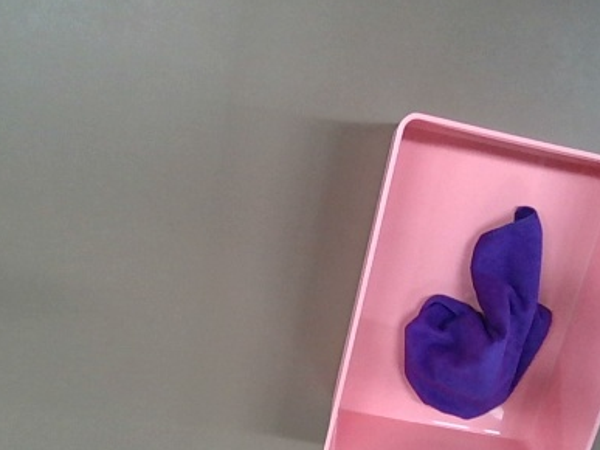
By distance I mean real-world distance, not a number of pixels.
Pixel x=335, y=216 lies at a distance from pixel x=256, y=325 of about 13.8 cm.
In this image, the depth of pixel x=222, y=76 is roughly 56.4 cm.
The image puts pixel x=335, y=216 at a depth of 58.5 cm.
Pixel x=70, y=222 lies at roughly 59.6 cm from the camera.
